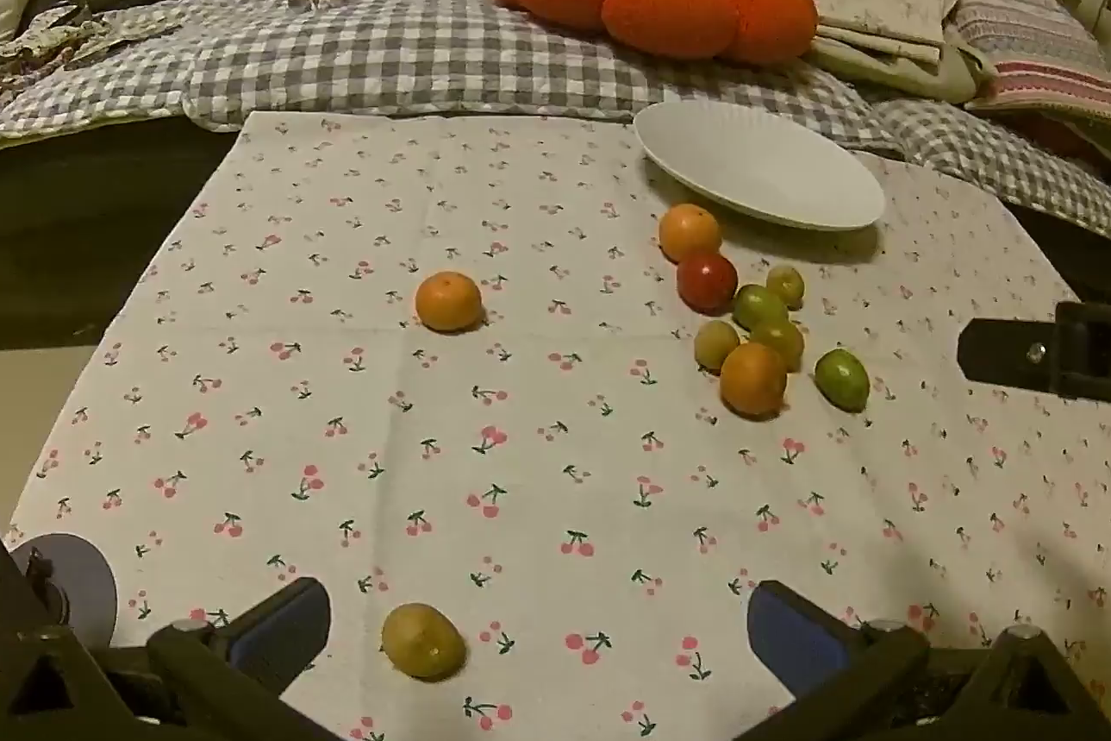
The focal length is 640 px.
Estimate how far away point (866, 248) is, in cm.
46.3
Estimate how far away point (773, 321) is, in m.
0.350
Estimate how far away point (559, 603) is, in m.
0.252
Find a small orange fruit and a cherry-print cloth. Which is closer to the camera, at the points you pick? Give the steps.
Small orange fruit: at (449, 304), depth ≈ 34.1 cm
Cherry-print cloth: at (545, 474), depth ≈ 29.4 cm
Compare the depths: 29.4 < 34.1
Closer: cherry-print cloth
